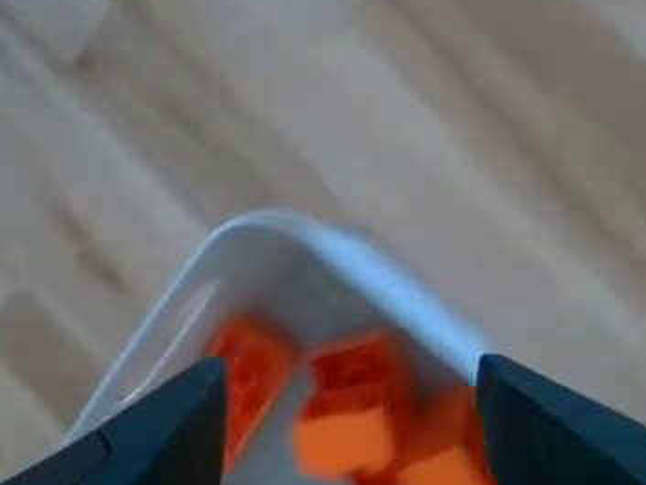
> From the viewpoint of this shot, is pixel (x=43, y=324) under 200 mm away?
No
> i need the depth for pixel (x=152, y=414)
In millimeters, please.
It's 78 mm away.
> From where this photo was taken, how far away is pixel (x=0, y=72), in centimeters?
Pixel (x=0, y=72) sits about 28.7 cm away.
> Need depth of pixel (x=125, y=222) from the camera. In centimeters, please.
Roughly 27.5 cm.
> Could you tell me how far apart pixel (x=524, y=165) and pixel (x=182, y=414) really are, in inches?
About 7.3 in.
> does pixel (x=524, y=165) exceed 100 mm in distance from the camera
Yes
